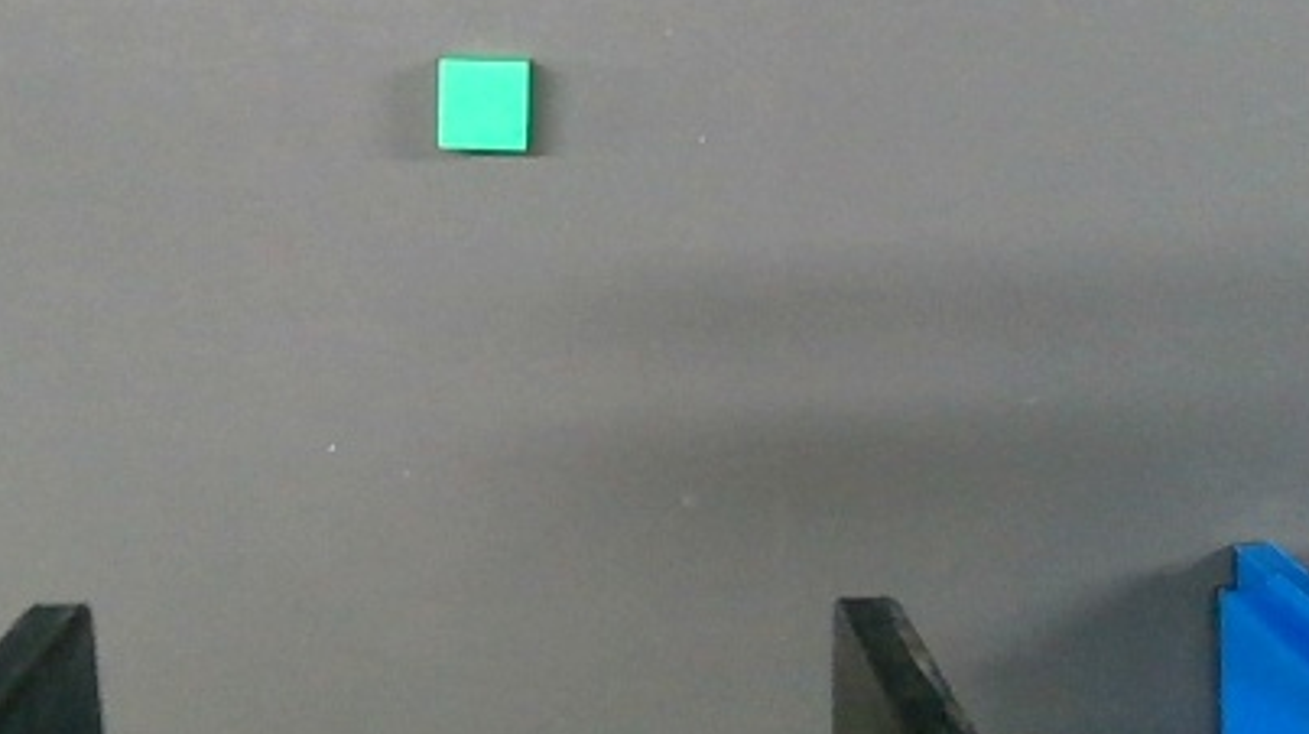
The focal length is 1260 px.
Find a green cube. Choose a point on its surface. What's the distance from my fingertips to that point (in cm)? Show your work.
Where the fingertips would meet: pixel (470, 684), depth ≈ 16.4 cm
Green cube: pixel (485, 95), depth ≈ 49.9 cm
Ahead = object depth - fingertip depth = 49.9 - 16.4 = 33.5 cm
Right of the fingertips ≈ -1.5 cm
Down from the fingertips ≈ -10.7 cm
Total distance = √(ahead² + right² + down²) = √(33.5² + (-1.5)² + (-10.7)²) = 35.2 cm
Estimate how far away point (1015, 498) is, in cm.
55.8
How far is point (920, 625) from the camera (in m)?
0.568
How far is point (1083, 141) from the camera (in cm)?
53.2
